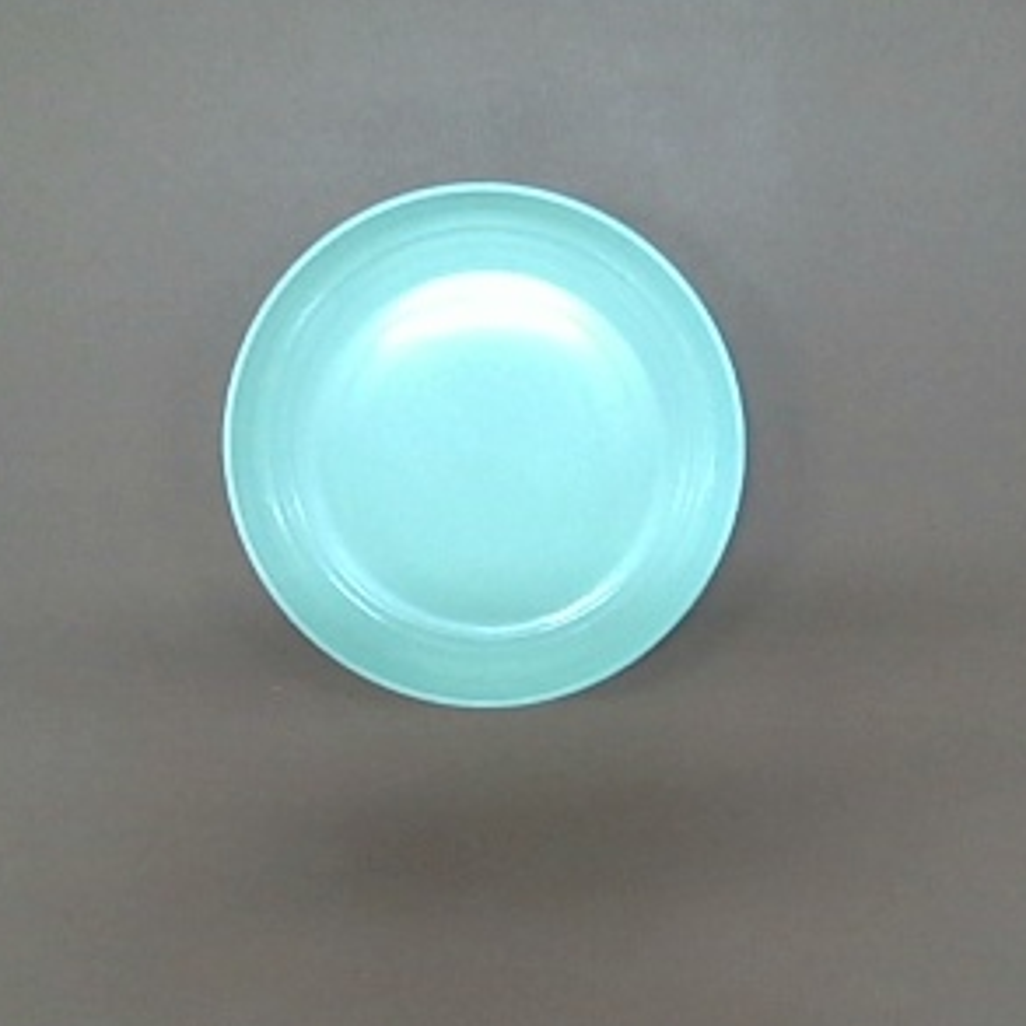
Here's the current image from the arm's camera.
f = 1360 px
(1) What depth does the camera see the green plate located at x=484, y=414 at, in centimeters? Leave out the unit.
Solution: 53.2
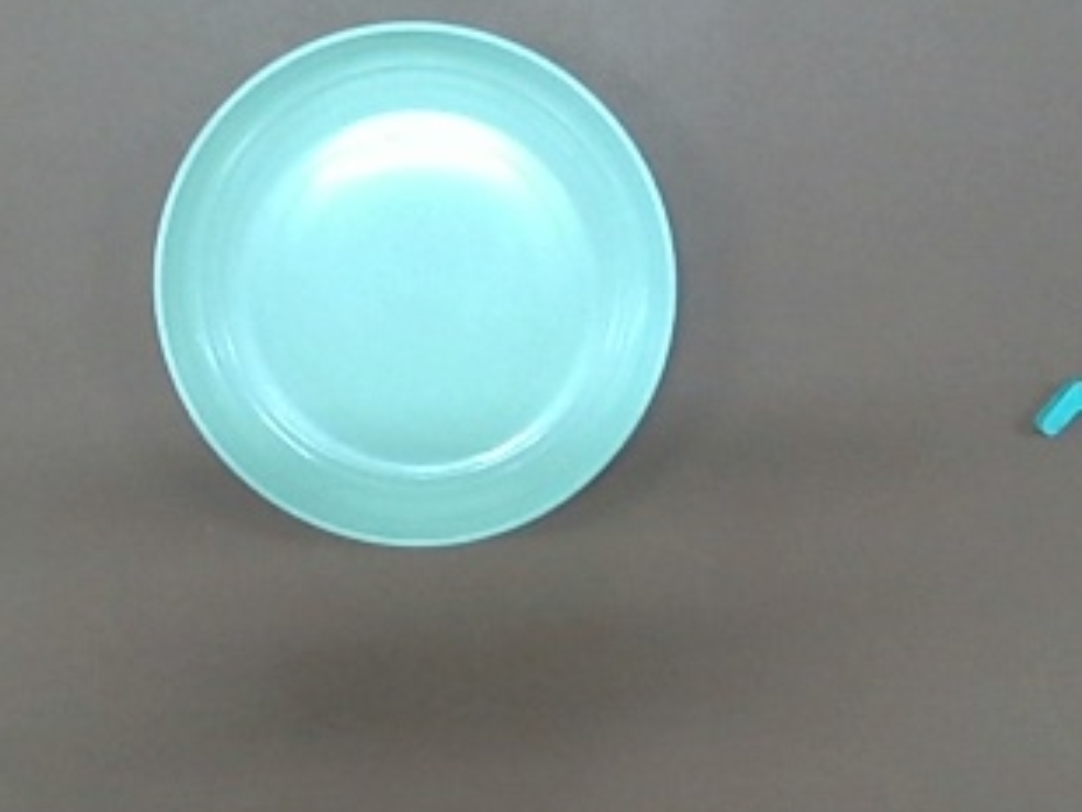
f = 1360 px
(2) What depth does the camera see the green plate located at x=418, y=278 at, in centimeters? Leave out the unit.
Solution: 53.3
